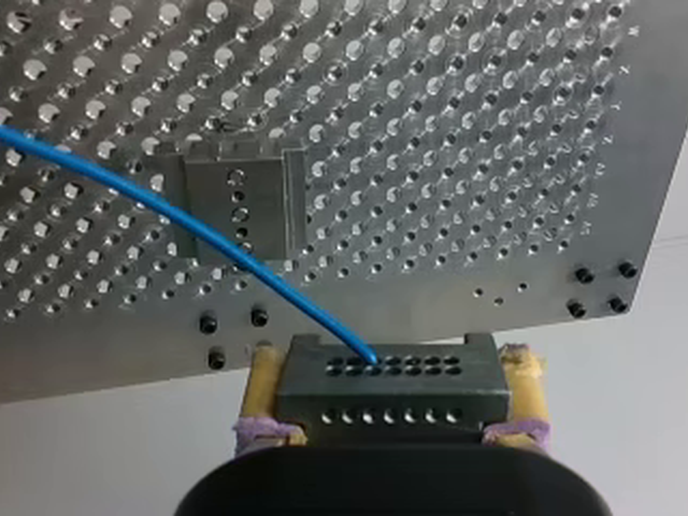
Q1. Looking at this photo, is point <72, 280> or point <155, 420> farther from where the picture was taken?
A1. point <155, 420>

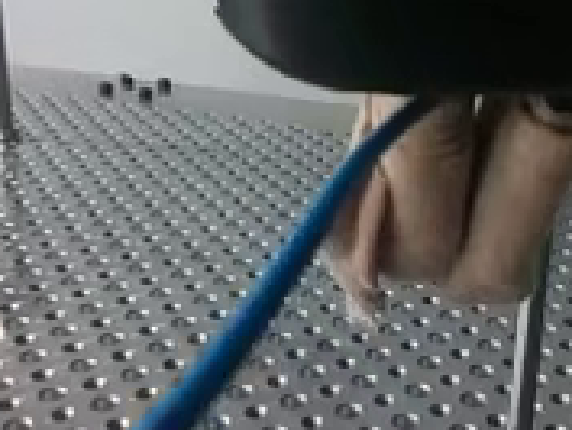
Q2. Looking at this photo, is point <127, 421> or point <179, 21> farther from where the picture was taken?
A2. point <179, 21>

